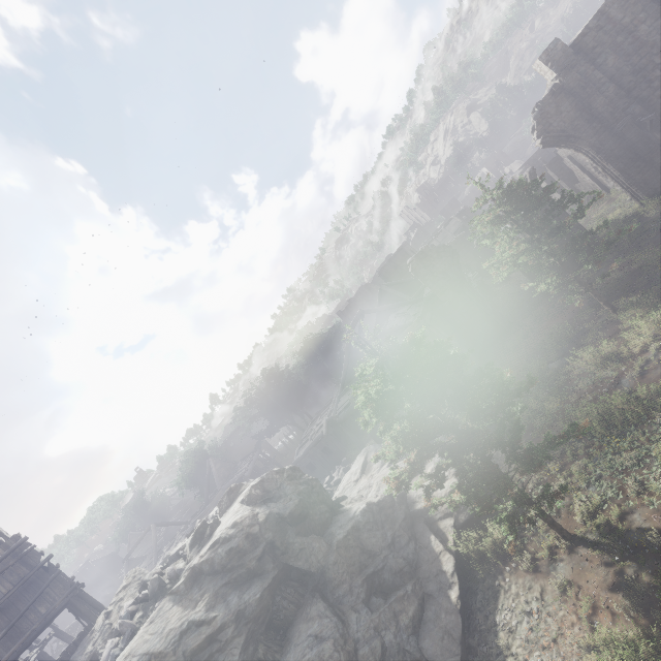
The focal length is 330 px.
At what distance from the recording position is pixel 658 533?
7.50 m

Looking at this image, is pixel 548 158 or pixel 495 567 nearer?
pixel 495 567

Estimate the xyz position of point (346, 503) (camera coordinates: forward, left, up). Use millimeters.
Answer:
(17156, -831, -8980)

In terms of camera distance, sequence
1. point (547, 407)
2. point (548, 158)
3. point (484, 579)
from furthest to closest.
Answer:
1. point (548, 158)
2. point (547, 407)
3. point (484, 579)

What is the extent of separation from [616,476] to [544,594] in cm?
378

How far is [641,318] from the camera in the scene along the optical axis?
1331 cm

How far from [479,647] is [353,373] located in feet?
56.9

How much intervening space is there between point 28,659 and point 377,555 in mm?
24960

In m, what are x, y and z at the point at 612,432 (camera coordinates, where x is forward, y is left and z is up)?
(10.47, -8.95, -3.22)

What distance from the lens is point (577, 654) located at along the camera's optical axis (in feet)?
23.0

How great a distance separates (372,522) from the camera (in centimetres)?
1265

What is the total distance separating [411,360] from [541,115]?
21418 millimetres

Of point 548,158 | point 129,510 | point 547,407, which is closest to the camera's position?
point 547,407

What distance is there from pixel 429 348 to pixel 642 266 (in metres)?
14.9

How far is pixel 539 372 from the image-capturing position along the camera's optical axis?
16.4m

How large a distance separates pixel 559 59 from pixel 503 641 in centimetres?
2826

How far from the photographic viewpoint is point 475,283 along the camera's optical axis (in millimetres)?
29906

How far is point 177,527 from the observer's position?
54.1m

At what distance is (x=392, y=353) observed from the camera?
9000mm

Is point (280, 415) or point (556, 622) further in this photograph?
point (280, 415)

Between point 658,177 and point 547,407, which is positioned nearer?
point 547,407

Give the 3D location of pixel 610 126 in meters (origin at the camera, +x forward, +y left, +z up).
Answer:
(20.11, -17.06, 12.41)

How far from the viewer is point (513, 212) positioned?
48.1ft
